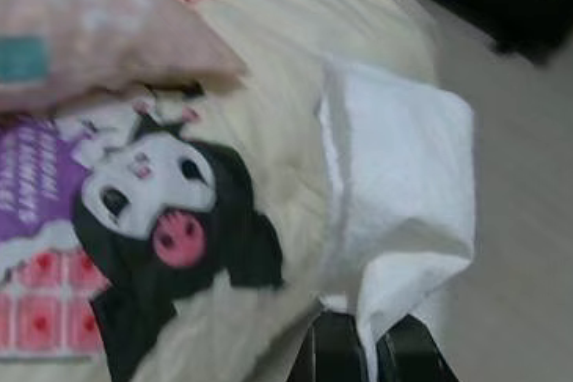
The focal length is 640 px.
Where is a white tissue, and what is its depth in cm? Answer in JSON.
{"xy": [399, 137], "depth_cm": 10.9}
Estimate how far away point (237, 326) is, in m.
0.519
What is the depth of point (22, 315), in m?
0.397
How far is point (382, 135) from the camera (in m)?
0.108
